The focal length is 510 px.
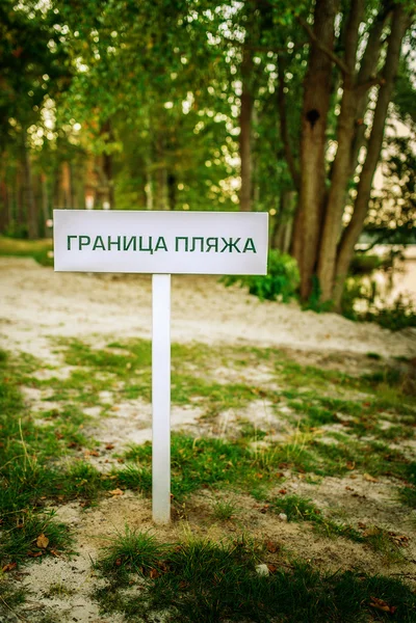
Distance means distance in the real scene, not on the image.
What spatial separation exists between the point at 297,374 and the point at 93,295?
601 cm

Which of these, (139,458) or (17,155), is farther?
(17,155)

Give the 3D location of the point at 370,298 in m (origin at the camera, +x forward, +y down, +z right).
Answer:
(13.74, -0.35, 4.43)

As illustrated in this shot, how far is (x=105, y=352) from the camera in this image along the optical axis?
6.85 metres

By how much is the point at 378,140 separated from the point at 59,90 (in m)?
8.30

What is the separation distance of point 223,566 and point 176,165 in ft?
67.3

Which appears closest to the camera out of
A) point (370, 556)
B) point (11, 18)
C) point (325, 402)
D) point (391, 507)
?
point (370, 556)

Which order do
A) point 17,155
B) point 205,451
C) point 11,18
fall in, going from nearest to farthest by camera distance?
point 205,451
point 11,18
point 17,155

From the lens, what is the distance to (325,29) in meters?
9.67

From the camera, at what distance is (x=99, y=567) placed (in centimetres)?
270

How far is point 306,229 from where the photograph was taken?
36.2ft

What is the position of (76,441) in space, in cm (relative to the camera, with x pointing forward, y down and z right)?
(425, 110, -111)

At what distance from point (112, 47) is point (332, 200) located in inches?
205

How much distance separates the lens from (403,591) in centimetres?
260

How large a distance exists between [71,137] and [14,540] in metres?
25.0

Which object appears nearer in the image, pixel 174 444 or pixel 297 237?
pixel 174 444

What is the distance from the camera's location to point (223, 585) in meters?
2.59

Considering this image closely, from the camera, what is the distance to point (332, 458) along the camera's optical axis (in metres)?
4.21

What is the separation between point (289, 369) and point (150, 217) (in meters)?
4.30

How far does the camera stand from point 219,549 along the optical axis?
9.35ft

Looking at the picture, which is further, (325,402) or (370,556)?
(325,402)

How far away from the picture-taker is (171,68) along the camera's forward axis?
30.3ft

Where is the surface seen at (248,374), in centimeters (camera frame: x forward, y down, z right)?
(638, 79, 51)
